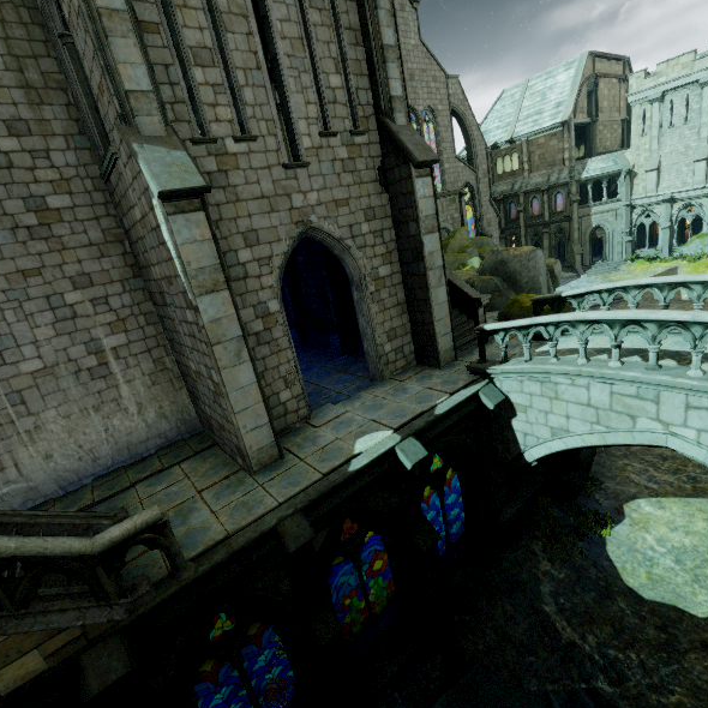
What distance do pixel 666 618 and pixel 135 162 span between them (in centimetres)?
1627

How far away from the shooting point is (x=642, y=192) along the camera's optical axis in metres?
37.3

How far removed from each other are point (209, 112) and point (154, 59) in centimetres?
123

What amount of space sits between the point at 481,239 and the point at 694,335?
99.2ft

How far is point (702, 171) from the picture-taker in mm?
33448

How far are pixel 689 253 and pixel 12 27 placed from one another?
155ft

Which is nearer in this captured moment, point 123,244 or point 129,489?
point 129,489

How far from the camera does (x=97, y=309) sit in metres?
9.94

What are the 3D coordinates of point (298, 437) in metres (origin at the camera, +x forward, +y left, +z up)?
(10.03, 1.47, -2.19)

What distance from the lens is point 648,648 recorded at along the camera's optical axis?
948cm

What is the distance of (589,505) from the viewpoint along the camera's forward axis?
1364 centimetres

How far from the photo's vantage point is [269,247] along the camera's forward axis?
30.8ft

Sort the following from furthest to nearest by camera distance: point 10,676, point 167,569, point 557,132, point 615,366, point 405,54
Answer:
point 557,132
point 405,54
point 615,366
point 167,569
point 10,676

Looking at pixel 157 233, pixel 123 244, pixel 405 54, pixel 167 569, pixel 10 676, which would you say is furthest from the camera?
pixel 405 54

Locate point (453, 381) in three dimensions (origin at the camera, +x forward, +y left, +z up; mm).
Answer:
(11198, -2869, -793)

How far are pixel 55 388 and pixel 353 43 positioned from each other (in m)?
11.7

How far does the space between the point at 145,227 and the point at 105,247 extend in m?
2.63

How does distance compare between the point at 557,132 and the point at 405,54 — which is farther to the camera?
the point at 557,132

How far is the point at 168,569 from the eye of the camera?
21.3 ft

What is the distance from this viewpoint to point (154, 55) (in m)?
7.48

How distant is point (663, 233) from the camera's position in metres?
36.8

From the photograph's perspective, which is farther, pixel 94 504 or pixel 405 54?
pixel 405 54

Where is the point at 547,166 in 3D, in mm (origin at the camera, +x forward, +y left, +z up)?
(40693, -20295, 19668)
